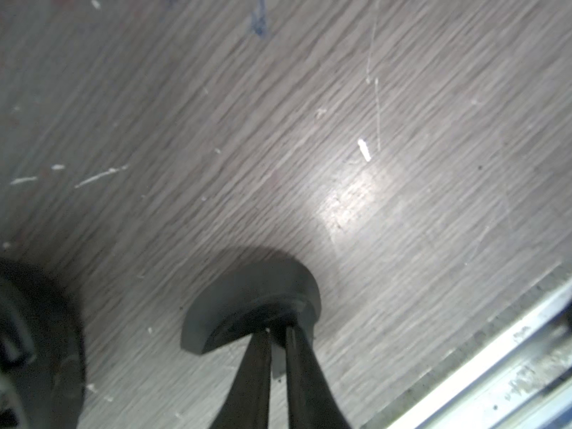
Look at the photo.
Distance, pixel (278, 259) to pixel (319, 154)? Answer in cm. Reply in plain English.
approx 4.1 cm
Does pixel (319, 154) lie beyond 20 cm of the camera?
No.
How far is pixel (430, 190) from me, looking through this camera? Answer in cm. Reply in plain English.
9.5 cm.
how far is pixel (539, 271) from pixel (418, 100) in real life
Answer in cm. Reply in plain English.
My estimate is 9.0 cm.
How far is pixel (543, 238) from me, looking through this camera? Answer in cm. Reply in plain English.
The camera is 10.5 cm from pixel (543, 238).
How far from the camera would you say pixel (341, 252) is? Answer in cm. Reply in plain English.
It's 9.8 cm away.
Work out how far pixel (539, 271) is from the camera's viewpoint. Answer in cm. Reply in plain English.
Its depth is about 10.9 cm.
